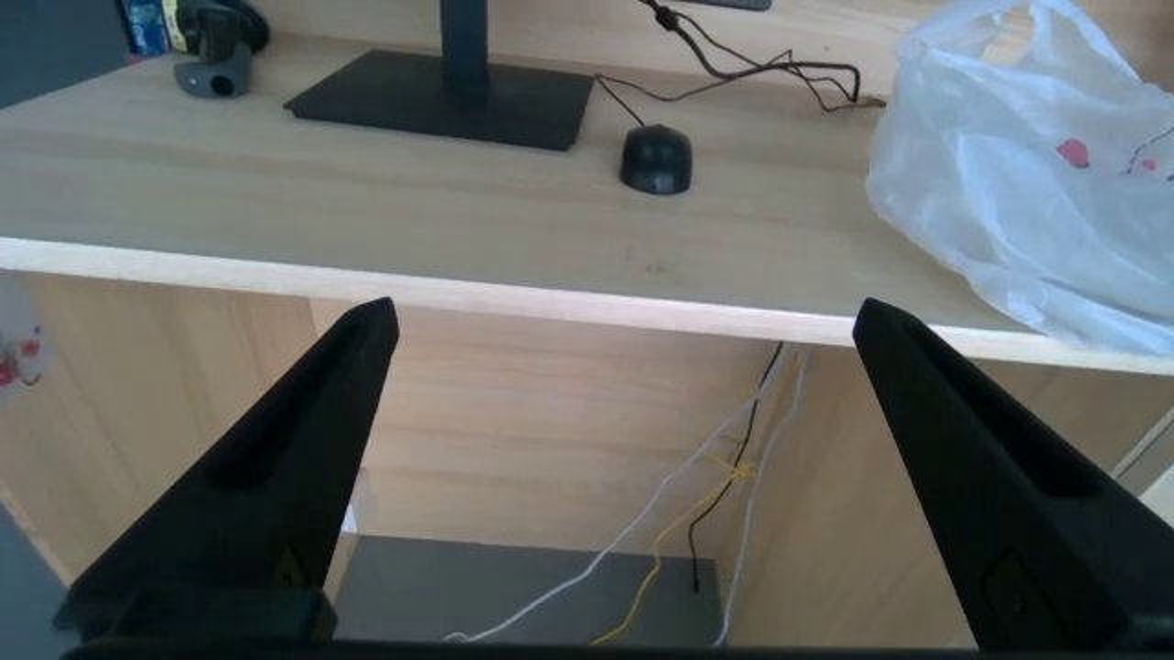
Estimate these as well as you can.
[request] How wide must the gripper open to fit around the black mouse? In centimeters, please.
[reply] 5.0
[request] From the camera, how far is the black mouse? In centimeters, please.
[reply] 42.8
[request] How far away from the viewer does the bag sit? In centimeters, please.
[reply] 31.5
